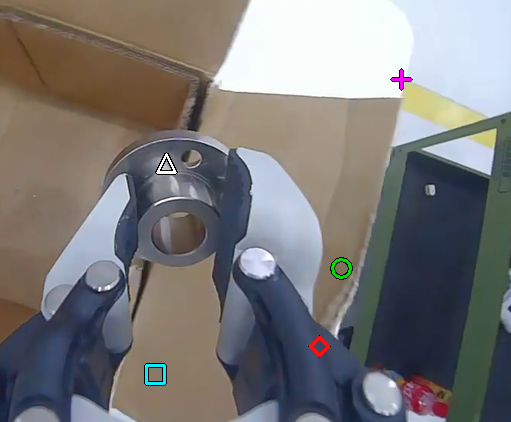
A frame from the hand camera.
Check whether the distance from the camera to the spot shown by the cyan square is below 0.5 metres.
yes

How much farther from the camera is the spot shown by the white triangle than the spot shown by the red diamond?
0.048 metres

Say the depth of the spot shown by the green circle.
0.207 metres

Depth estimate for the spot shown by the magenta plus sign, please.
0.499 metres

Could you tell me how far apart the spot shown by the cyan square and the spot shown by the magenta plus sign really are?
0.453 metres

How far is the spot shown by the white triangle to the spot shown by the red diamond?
0.078 metres

